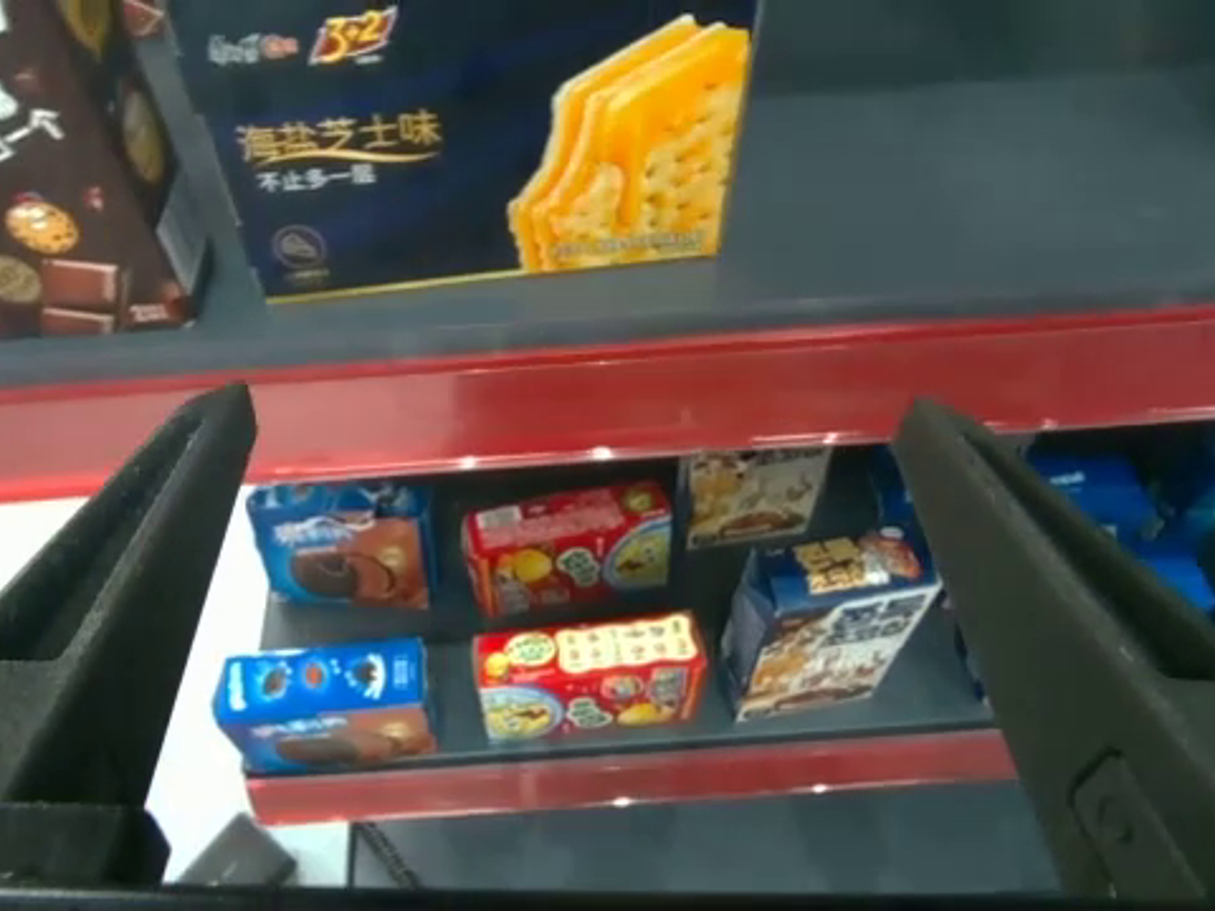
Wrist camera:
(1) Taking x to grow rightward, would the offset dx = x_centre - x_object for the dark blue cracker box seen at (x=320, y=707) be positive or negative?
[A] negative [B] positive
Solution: [B]
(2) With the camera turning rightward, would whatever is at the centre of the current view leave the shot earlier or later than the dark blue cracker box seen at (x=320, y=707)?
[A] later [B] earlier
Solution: [A]
